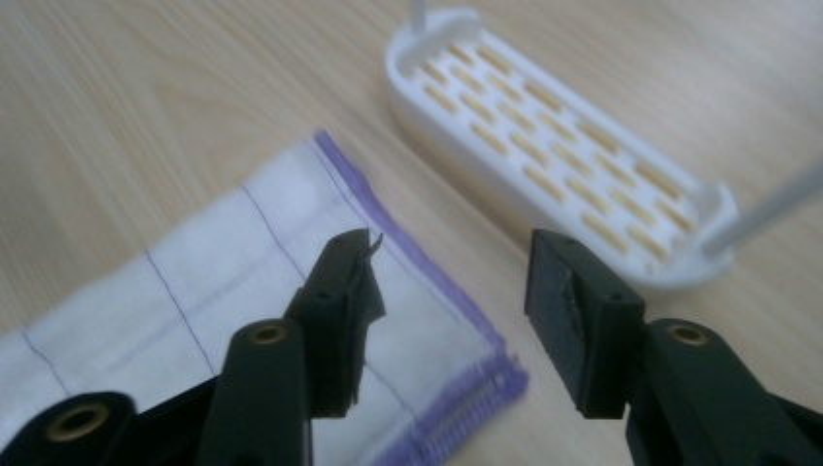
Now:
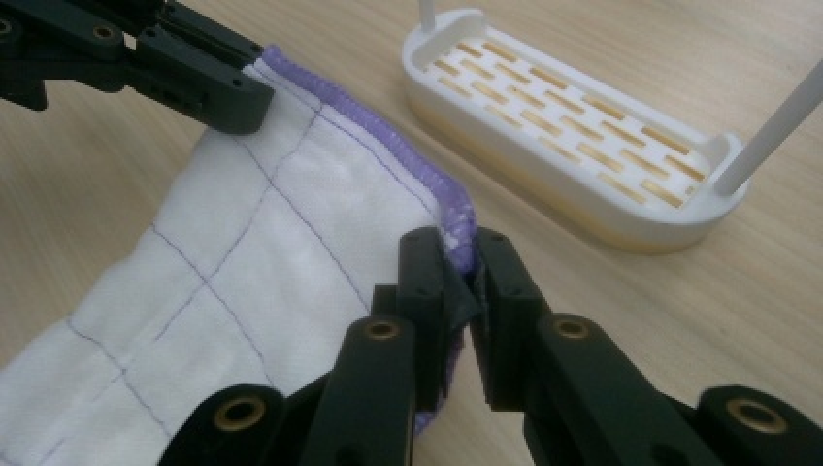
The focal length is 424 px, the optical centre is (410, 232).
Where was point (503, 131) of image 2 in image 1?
[487, 158]
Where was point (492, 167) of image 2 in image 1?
[472, 192]
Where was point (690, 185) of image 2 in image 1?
[676, 236]
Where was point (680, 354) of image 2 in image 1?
hidden
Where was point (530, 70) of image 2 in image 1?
[524, 86]
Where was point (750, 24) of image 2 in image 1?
[757, 54]
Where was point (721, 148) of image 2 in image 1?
[712, 200]
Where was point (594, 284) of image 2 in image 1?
hidden
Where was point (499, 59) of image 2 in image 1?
[492, 69]
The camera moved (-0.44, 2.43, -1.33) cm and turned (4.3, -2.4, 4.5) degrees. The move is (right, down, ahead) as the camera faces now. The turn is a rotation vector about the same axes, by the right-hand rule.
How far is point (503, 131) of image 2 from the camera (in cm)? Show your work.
Same point in image 1: (487, 158)
Lens distortion: small
With the camera's turn undone = (487, 158) rotated by (-4.3, 2.4, -4.5) degrees = (500, 183)
Parallax in y = 183 − 131 = 52 px
Pixels from centre = 183 − 232 = -49 px
Depth = (focal length × move down − pixels from centre × move ahead) ÷ parallax = (424 × 2.43 − (-49) × (-1.33)) ÷ 52 = (1030.32 − 65.17) ÷ 52 = 965.15 ÷ 52 = 18.6 cm
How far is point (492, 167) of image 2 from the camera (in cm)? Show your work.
Same point in image 1: (472, 192)
Lens distortion: small
With the camera's turn undone = (472, 192) rotated by (-4.3, 2.4, -4.5) degrees = (488, 218)
Parallax in y = 218 − 167 = 51 px
Pixels from centre = 218 − 232 = -14 px
Depth = (focal length × move down − pixels from centre × move ahead) ÷ parallax = (424 × 2.43 − (-14) × (-1.33)) ÷ 51 = (1030.32 − 18.62) ÷ 51 = 1011.7 ÷ 51 = 19.8 cm
